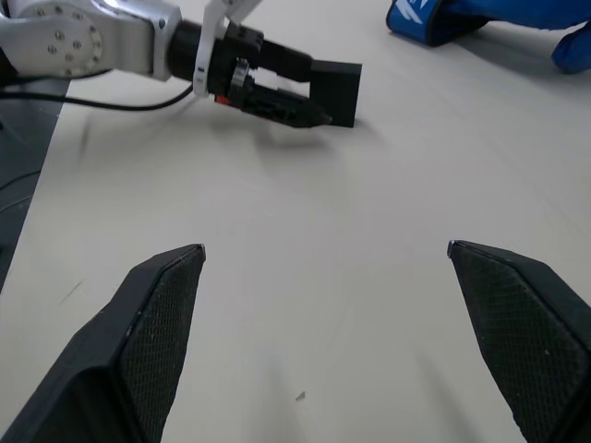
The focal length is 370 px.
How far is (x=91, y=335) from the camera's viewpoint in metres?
0.061

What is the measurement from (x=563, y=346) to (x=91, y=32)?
33.4 cm

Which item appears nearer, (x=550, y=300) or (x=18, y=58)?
(x=550, y=300)

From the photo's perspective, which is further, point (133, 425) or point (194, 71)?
point (194, 71)

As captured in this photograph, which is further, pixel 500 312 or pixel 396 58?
pixel 396 58

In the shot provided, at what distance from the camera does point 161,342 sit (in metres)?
0.071

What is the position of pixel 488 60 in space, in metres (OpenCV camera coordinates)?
(0.243, -0.198, 0.445)

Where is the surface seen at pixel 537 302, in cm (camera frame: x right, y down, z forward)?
(4.6, 1.5, 6.7)

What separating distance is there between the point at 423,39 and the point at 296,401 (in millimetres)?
456

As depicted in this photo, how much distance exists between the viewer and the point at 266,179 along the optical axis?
28.7 centimetres

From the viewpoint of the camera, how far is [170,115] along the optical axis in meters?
0.347

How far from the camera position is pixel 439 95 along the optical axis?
0.385 meters

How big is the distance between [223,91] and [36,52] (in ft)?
0.461

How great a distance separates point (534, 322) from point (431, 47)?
1.615 feet

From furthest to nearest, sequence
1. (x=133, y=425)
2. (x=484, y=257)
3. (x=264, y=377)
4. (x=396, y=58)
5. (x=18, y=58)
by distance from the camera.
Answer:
(x=396, y=58), (x=18, y=58), (x=264, y=377), (x=484, y=257), (x=133, y=425)

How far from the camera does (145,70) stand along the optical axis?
30.5 cm

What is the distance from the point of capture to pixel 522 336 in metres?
0.071

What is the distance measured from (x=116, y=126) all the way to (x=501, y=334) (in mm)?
354

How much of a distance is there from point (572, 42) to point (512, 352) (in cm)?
46.5

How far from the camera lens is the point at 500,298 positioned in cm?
7.9

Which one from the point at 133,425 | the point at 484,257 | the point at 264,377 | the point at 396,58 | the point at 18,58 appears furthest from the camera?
the point at 396,58

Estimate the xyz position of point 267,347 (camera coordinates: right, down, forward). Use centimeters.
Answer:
(-1.3, 6.8, 19.5)

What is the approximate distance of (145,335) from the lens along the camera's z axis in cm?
6.5
